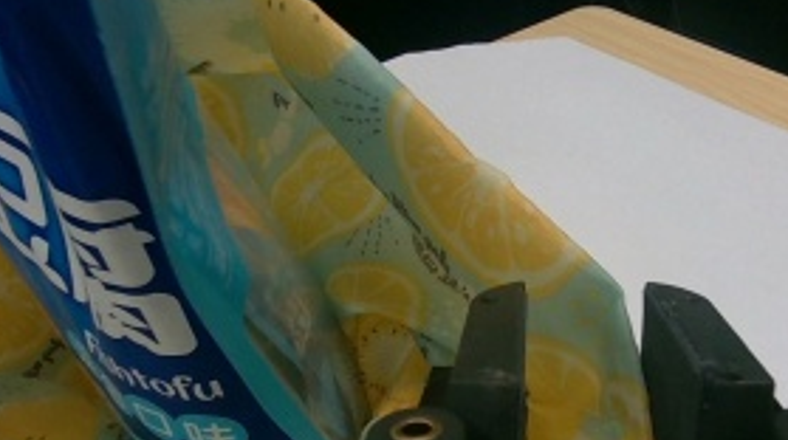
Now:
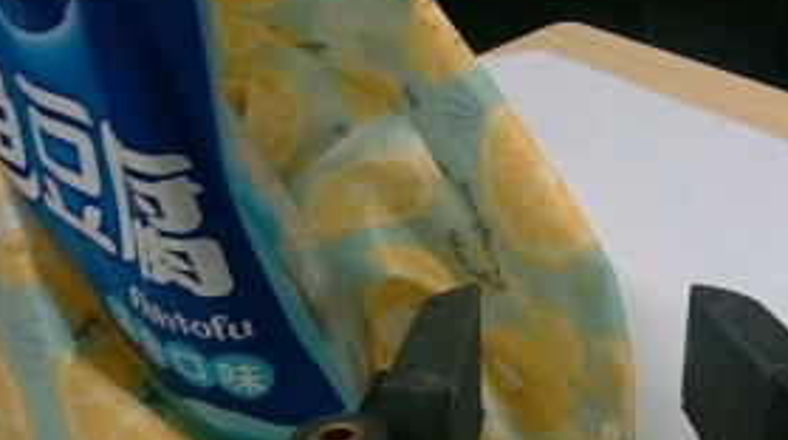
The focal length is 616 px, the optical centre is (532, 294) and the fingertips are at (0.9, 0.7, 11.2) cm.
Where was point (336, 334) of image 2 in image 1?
[322, 380]
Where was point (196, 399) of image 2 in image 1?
out of view
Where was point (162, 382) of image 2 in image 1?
[131, 428]
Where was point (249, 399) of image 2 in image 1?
out of view
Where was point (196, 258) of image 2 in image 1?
[149, 314]
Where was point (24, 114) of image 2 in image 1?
out of view
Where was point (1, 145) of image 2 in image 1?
out of view
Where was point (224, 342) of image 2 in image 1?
[189, 402]
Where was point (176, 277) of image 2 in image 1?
[129, 334]
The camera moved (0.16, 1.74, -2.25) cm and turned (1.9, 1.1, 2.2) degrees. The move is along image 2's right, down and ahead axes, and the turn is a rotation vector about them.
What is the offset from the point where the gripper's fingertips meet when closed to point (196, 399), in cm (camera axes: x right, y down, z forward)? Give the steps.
Match in image 1: out of view, so can't triangulate
Estimated depth ~ 16.5 cm
Right of the camera = (x - centre x) * depth / focal length = (196 - 532) * 16.5 / 616 = -9.0 cm
Down from the camera = (y - centre y) * depth / focal length = (399 - 294) * 16.5 / 616 = 2.8 cm
From the fingertips = (right, down, depth) - fingertips = (-9.0, 2.8, 16.5) - (0.9, 0.7, 11.2) = (-9.9, 2.1, 5.3) cm
Would closing now pinch that exact spot? no
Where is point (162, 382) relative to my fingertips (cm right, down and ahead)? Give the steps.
Match in image 1: (131, 428)
Lens distortion: small
With the camera's turn undone = (131, 428) rotated by (-1.9, -1.1, -2.2) degrees = (116, 467)
Shift in y = 467 - 382 = 85 px
Pixels from centre = 467 - 294 = 173 px
Depth = (focal length * move down - pixels from centre * move ahead) / shift = (616 * 1.74 - 173 * (-2.25)) / 85 = (1071.84 - (-389.25)) / 85 = 1461.09 / 85 = 17.2 cm
Right of the camera = (x - centre x) * depth / focal length = (162 - 532) * 17.2 / 616 = -10.3 cm
Down from the camera = (y - centre y) * depth / focal length = (382 - 294) * 17.2 / 616 = 2.5 cm
From the fingertips = (right, down, depth) - fingertips = (-10.3, 2.5, 17.2) - (0.9, 0.7, 11.2) = (-11.2, 1.8, 6.0) cm
Would closing now pinch that exact spot? no
